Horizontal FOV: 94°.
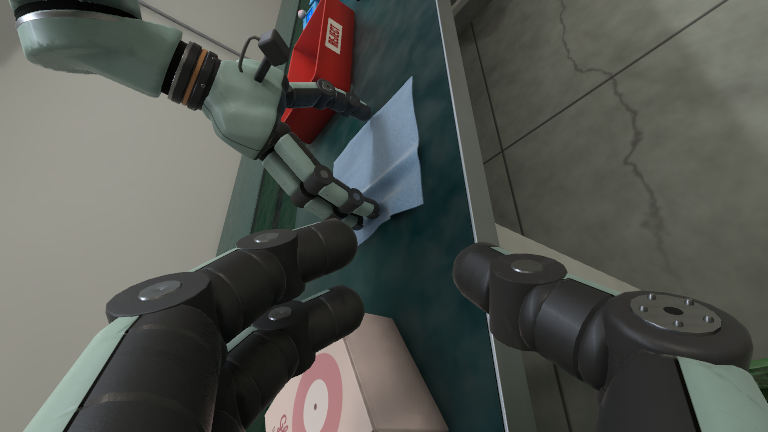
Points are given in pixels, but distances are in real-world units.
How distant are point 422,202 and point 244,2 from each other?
2.117 meters

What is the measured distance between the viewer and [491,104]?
1.480m

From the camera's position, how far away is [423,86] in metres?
0.429

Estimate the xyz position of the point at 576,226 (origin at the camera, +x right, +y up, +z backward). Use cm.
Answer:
(54.6, -3.0, -102.2)

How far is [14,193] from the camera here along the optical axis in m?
1.013

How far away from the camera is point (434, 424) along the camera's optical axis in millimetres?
246

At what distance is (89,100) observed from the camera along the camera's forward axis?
1244 millimetres

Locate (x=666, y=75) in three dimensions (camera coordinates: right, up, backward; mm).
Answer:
(744, 370, -950)

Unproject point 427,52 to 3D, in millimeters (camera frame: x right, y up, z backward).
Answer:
(54, 203, -447)

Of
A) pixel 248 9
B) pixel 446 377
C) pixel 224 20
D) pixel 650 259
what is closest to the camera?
pixel 446 377

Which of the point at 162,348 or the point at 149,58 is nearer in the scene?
the point at 162,348

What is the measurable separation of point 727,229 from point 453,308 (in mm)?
815

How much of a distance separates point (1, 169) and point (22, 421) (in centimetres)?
67.9

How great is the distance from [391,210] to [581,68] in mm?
1123

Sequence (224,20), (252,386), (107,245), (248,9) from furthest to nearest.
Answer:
1. (248,9)
2. (224,20)
3. (107,245)
4. (252,386)

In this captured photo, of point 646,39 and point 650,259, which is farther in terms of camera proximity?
point 646,39

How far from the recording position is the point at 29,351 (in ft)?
2.942

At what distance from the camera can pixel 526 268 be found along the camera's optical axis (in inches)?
4.62

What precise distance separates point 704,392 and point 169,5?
2120mm

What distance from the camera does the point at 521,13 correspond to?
1.504 m

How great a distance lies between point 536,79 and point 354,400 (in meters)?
1.375

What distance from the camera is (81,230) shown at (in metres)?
1.069

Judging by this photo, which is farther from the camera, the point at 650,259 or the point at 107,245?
the point at 107,245
